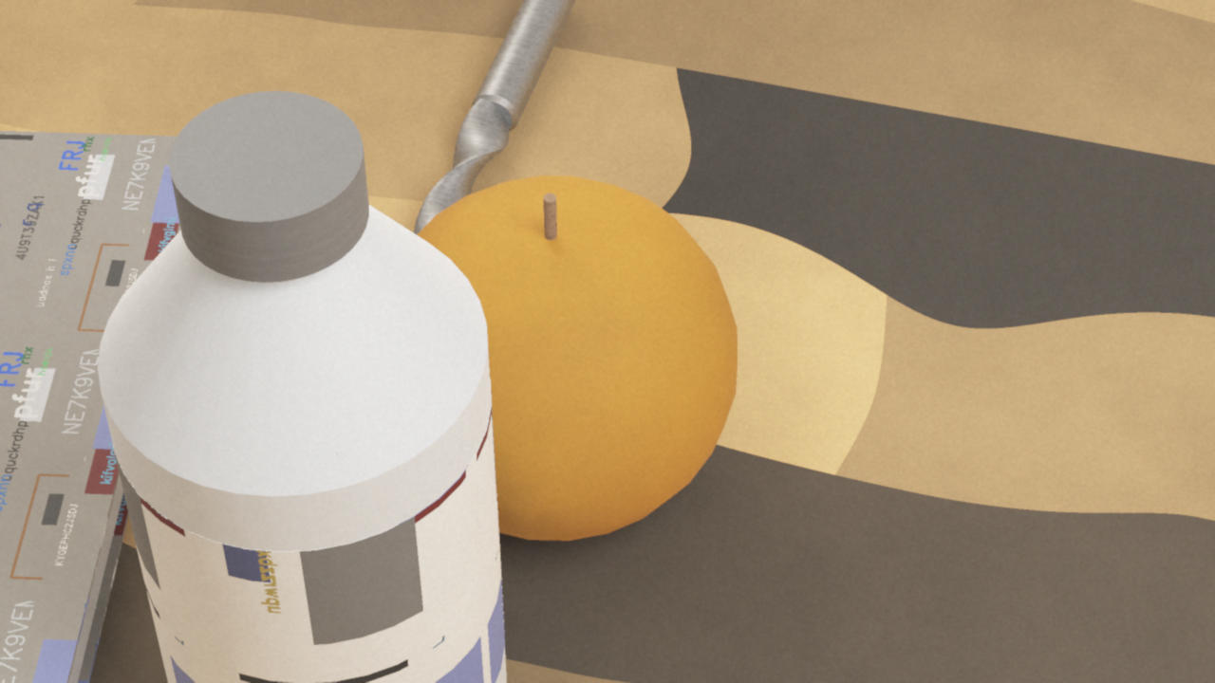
<question>is the bottle @ [305, 420] nearer to camera compared to the spot at pixel [635, 292]</question>
<answer>yes</answer>
<question>the depth at the spot at pixel [267, 128]? Tell me briefly.</question>
<answer>The spot at pixel [267, 128] sits about 378 millimeters away.</answer>
<question>Taking 280 millimeters as the threshold, is the spot at pixel [536, 256] beyond it from the camera?</question>
<answer>yes</answer>
<question>I'd like the distance from the camera to the spot at pixel [317, 669]. Tell me briefly.</question>
<answer>Estimated at 418 millimeters.</answer>
<question>How far back from the lens is the spot at pixel [77, 444]? Tell me briefly.</question>
<answer>The depth is 503 millimeters.</answer>
<question>Report the depth value at the spot at pixel [948, 312]. Tell me briefly.</question>
<answer>Around 548 millimeters.</answer>
